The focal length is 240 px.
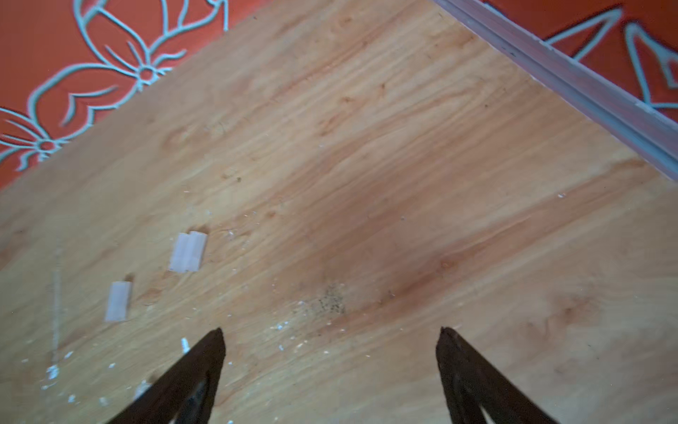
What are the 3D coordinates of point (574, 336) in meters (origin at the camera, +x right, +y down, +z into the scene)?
(0.145, 0.073, 0.141)

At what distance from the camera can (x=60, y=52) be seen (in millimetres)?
361

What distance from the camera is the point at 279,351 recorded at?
0.189 m

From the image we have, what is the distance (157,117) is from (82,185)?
0.150 m

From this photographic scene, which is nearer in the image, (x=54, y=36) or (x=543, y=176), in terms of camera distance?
(x=543, y=176)

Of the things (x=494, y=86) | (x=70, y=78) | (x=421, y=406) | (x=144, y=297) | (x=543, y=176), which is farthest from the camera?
(x=70, y=78)

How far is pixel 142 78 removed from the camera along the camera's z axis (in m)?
0.427

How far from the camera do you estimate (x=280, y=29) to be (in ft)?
1.138

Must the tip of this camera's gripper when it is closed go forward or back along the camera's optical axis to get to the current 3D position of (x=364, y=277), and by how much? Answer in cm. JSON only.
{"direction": "forward", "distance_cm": 9.5}

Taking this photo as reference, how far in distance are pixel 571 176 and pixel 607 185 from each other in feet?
0.064

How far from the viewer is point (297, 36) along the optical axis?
32.8 centimetres

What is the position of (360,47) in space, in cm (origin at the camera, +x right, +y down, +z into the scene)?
(3.5, -17.6, 28.3)

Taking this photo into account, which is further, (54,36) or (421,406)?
(54,36)

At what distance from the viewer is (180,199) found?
0.936ft

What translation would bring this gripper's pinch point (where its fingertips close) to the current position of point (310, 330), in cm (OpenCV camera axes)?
(-1.5, 4.2, 9.3)

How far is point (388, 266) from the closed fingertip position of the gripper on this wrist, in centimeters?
10.4

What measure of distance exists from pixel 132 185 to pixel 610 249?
1.582 feet

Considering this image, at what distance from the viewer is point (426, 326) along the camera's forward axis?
0.165 m

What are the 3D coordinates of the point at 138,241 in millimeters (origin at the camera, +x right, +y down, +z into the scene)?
(-229, 40, 282)

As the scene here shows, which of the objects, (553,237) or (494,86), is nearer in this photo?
(553,237)

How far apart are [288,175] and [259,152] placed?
5.3 cm

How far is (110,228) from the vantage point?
30.6 cm

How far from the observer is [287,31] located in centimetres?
34.0

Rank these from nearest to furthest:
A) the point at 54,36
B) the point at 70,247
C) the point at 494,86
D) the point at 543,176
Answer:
1. the point at 543,176
2. the point at 494,86
3. the point at 70,247
4. the point at 54,36

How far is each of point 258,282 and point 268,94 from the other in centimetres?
21.7

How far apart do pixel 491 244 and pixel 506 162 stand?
6.5 cm

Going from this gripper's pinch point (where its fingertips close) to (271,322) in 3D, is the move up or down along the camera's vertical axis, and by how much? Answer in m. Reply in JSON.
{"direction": "down", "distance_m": 0.042}
